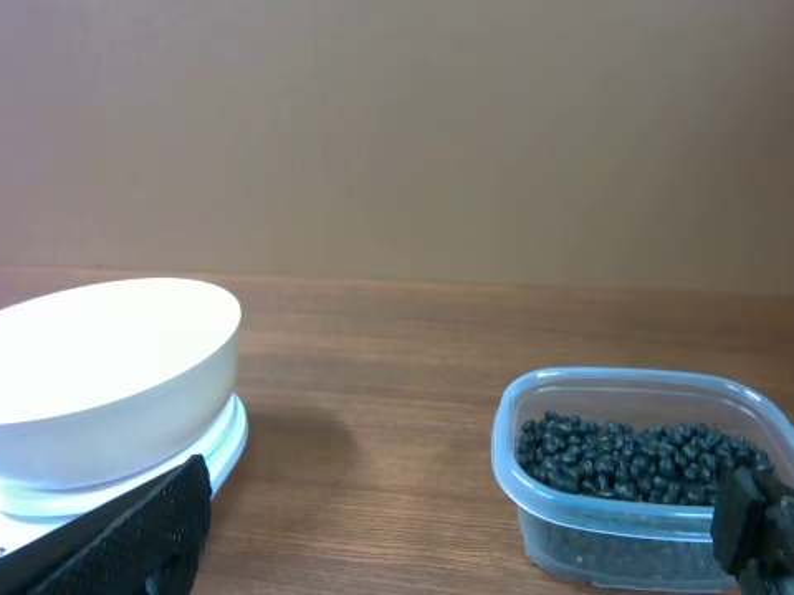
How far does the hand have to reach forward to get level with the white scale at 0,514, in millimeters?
145

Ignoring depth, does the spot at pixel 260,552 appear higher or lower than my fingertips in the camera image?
lower

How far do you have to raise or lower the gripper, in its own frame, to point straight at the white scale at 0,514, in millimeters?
down 163

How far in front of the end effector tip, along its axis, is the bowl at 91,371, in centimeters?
25

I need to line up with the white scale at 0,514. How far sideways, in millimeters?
left 263

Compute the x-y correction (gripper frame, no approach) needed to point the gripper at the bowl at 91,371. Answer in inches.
left 11; down 5

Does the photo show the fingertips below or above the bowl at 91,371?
below

